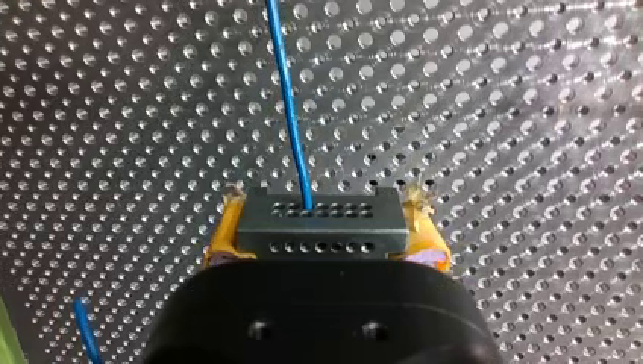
the connector located at x=317, y=235 distance from viewpoint - 0.11 m.
range the connector located at x=317, y=235 to the perforated table located at x=530, y=114 - 0.23 m.
lens-to-surface at x=549, y=188 distance - 0.30 m.
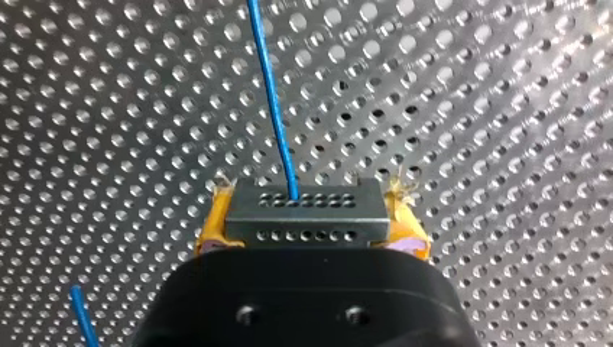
the grey connector located at x=304, y=207 distance from viewpoint - 0.11 m.
range the surface at x=421, y=104 to the grey connector located at x=304, y=207 - 0.17 m.
lens-to-surface at x=437, y=32 distance - 0.24 m.
